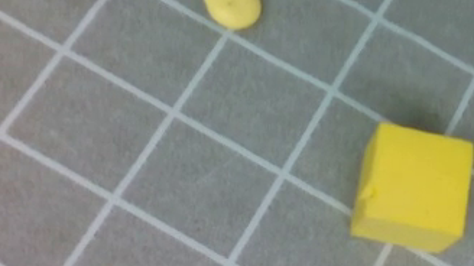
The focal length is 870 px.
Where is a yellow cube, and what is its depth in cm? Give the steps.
Position in the image: (411, 187)
Edges: (360, 177), (469, 201)
Size in the image = sqrt((469 - 360)^2 + (201 - 177)^2) = 112 px
Real size ≈ 4.0 cm
Depth = focal length * real size / size in the image = 870 * 4.0 / 112 = 31.1 cm
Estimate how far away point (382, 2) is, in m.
0.374
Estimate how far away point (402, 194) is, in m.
0.307
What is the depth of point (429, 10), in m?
0.376
